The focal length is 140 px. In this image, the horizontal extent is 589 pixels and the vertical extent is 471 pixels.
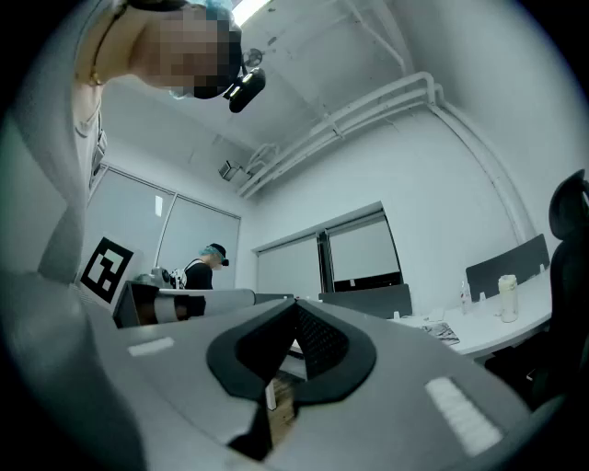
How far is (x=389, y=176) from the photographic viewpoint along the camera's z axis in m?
1.165

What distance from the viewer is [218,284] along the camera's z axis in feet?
5.941

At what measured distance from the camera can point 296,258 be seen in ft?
6.072

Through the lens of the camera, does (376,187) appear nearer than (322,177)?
Yes

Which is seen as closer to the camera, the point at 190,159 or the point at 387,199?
the point at 387,199

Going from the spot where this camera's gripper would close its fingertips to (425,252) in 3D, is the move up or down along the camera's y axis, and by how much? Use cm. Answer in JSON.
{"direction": "down", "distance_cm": 10.1}

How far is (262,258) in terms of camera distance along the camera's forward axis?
2342 mm

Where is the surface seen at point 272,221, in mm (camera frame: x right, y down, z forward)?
(-397, -181, 2192)

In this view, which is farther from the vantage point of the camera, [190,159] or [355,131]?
[190,159]

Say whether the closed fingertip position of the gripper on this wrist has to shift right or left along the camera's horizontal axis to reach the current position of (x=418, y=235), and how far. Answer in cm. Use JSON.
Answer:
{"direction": "right", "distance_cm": 96.8}

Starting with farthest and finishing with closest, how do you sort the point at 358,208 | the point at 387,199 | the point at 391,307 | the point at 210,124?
the point at 210,124
the point at 358,208
the point at 387,199
the point at 391,307

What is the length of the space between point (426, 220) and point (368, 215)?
1.912 ft

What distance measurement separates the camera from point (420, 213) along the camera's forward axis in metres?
0.922

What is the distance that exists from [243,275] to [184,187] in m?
1.719

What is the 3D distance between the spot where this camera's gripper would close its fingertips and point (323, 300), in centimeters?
128.4

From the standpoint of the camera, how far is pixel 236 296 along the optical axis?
12.4 cm

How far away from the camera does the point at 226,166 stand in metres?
2.177

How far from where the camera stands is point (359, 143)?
1498 mm

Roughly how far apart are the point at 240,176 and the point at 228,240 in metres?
1.197

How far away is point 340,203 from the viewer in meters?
1.467

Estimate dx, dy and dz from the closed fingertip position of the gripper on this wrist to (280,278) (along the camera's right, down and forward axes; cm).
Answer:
(-24.6, 61.4, 184.1)

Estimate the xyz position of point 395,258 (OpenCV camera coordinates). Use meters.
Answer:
(0.908, 0.247, 1.123)

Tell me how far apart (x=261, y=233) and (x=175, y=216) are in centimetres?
135.6

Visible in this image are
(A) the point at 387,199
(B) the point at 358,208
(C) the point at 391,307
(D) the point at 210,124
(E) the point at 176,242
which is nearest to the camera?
(C) the point at 391,307

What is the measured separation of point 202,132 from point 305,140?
7.459ft

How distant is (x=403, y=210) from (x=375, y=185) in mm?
379

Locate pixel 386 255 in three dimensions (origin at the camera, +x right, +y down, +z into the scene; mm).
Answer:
(852, 218, 1181)
